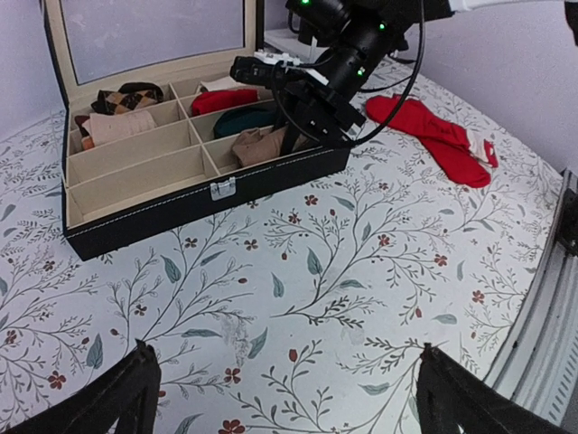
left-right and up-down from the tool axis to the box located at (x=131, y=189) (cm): left: 17.9, then down: 2.8
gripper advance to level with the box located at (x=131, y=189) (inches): 9.5
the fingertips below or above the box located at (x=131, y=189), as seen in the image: below
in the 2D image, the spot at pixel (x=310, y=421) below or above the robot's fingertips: below
